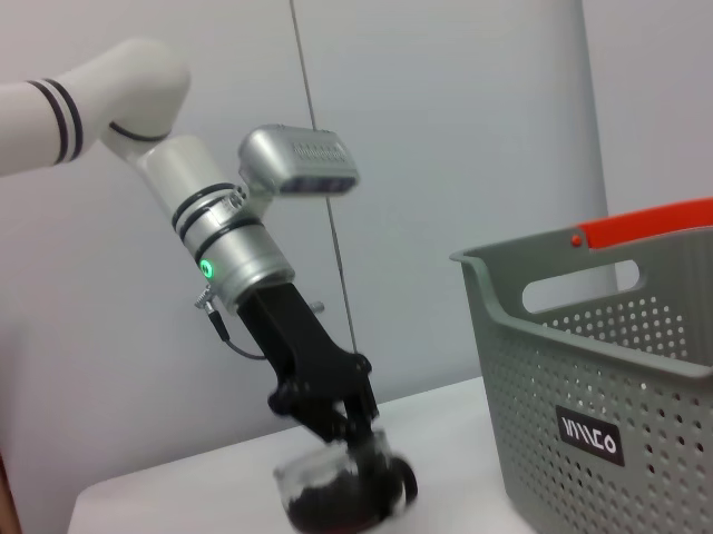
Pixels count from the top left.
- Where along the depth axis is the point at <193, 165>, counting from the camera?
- About 55.1 cm.
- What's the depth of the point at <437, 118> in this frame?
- Close to 83.6 cm.
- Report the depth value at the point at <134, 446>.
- Around 77.5 cm.
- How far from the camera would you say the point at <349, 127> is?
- Maybe 80.9 cm.
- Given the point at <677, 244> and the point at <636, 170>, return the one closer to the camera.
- The point at <677, 244>, by the look of it.
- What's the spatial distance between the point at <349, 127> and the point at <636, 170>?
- That's roughly 34.2 cm.
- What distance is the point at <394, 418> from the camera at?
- I'd estimate 75.7 cm.
